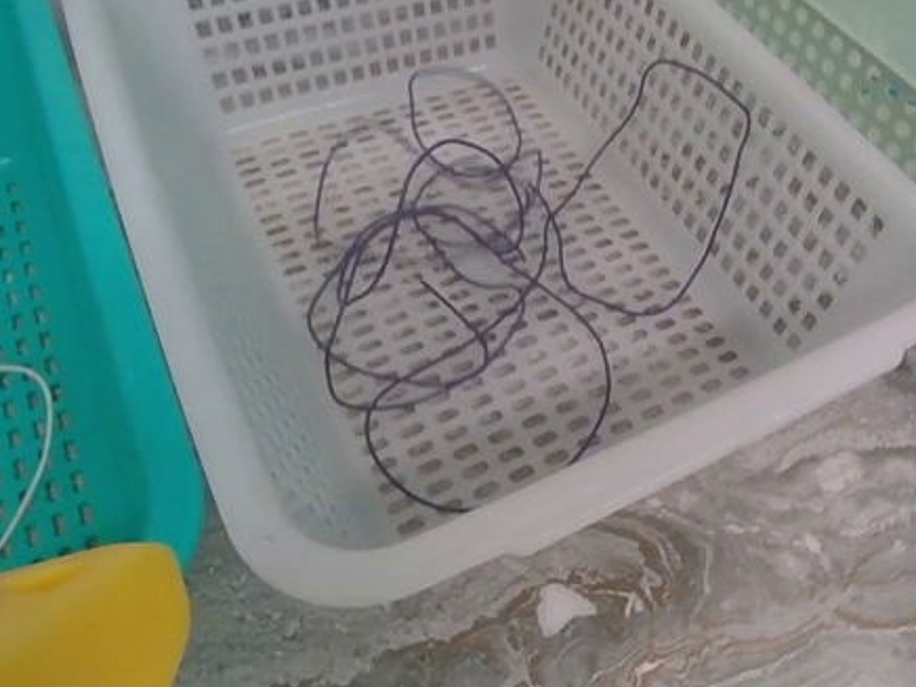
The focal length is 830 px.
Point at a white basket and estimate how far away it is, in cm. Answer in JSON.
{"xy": [887, 324], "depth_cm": 27.0}
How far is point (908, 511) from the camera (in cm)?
34.3
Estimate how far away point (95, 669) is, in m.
0.079
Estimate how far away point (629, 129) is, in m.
0.439
